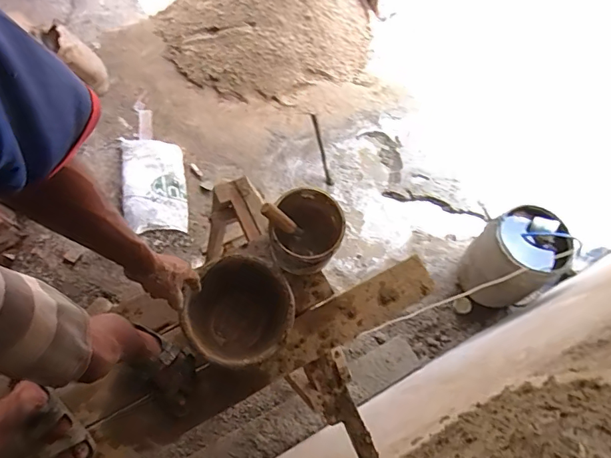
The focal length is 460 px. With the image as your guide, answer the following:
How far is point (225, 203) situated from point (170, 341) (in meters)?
0.45

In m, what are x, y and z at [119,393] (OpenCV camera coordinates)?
(-0.448, 0.395, 1.107)

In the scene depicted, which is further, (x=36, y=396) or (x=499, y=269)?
(x=499, y=269)

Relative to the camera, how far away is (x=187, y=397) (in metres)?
1.10

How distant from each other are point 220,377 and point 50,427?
0.39 meters

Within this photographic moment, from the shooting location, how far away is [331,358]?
1243mm

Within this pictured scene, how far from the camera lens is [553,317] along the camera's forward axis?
218.5 cm

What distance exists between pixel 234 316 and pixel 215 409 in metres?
0.23

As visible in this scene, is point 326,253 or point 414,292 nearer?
point 326,253

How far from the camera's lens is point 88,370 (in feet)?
2.33

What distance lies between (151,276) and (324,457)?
2.38 meters

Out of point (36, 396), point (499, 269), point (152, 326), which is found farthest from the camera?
point (499, 269)

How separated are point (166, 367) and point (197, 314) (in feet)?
0.48

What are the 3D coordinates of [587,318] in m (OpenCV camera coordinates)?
(1.193, 0.379, 1.947)

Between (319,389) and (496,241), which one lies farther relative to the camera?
(496,241)

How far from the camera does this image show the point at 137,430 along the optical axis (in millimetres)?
1097

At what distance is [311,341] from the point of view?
1198mm

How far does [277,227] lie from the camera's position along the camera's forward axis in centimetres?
114.6

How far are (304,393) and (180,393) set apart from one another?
327 mm

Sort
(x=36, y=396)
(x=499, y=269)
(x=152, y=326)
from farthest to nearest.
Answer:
(x=499, y=269), (x=152, y=326), (x=36, y=396)

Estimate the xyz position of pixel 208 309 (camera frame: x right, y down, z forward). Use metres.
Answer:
(-0.253, 0.211, 1.201)

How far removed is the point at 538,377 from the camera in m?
1.05

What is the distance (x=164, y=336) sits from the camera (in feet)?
3.80
